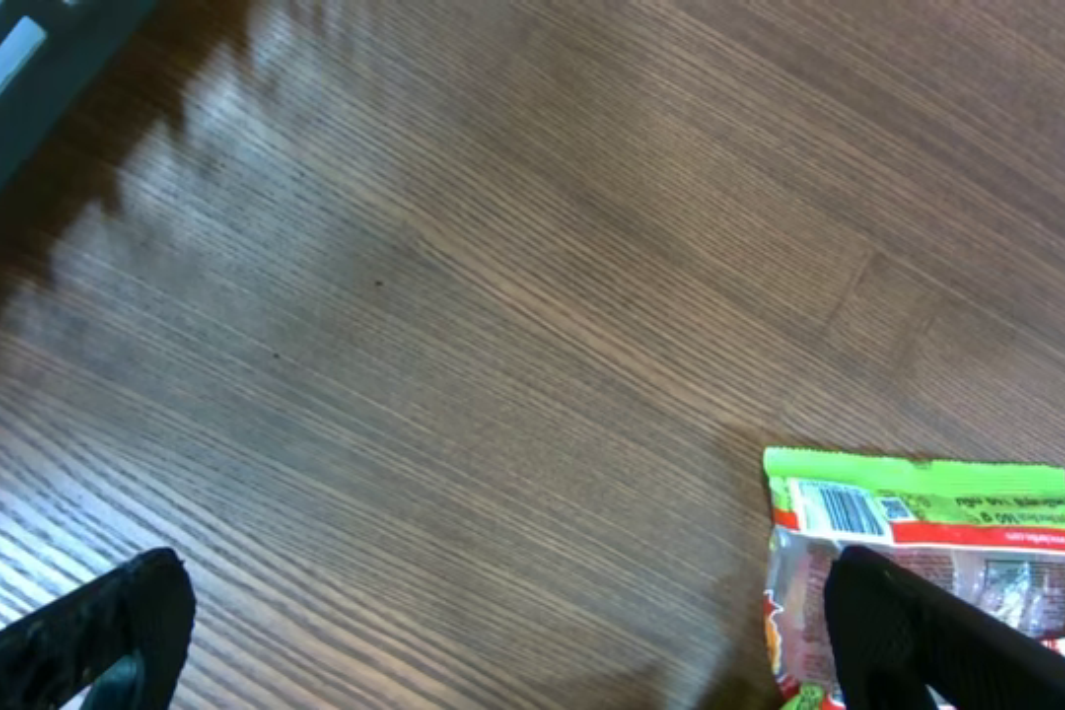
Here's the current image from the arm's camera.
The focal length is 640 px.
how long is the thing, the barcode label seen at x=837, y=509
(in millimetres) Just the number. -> 34
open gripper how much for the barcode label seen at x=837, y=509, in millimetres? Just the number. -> 21
